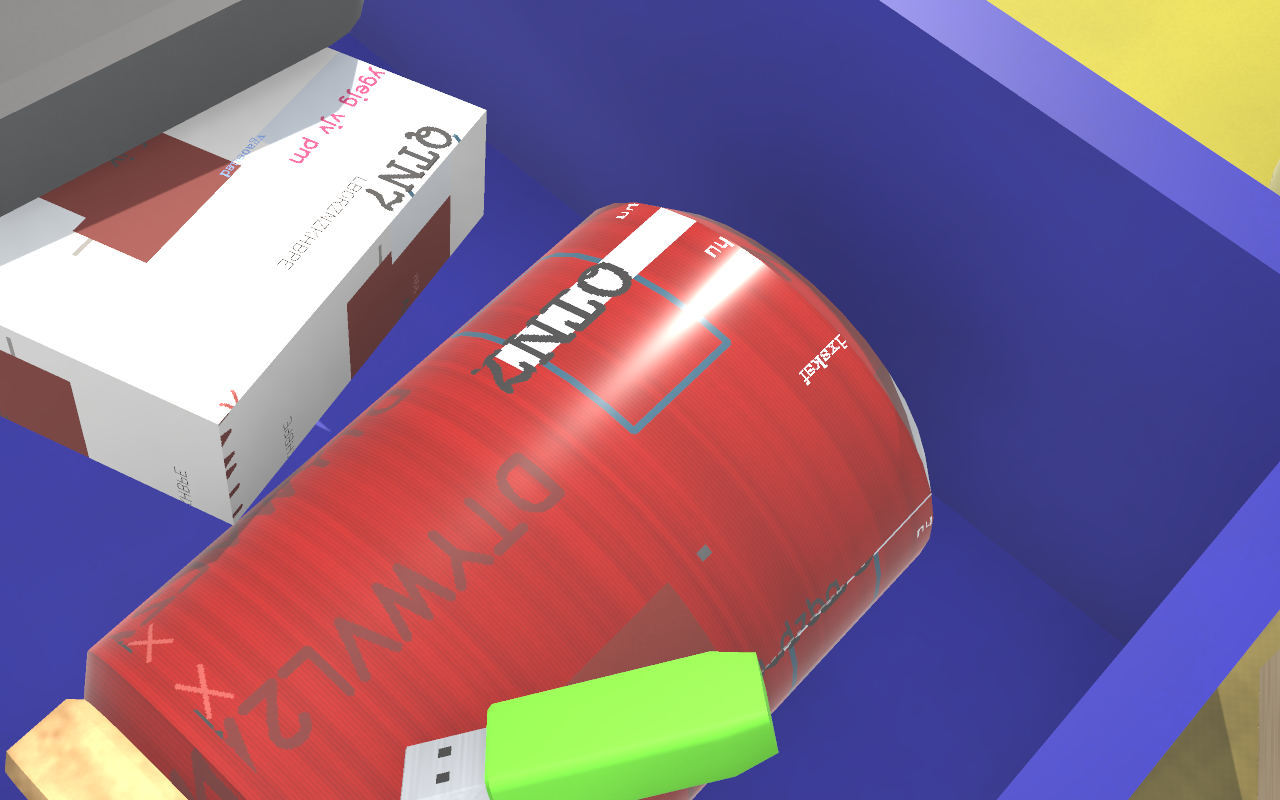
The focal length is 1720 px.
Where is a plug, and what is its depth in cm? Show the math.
Pixel: (607, 737)
Endpoints: (401, 790), (768, 703)
Size in pixels = √((768 - 401)² + (790 - 703)²) = 377 px
Real size ≈ 4.9 cm
Depth = focal length · real size / size in pixels = 1720 · 4.9 / 377 = 22.4 cm
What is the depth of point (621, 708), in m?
0.224
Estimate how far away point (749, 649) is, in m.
0.261
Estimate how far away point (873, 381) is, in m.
0.269
